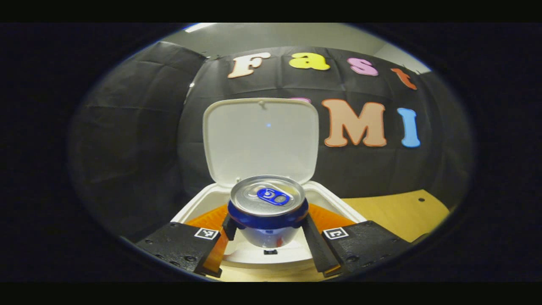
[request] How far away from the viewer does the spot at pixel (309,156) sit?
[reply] approx. 23.3 cm
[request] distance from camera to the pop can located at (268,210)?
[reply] approx. 9.2 cm
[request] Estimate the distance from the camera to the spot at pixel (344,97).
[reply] approx. 53.4 cm
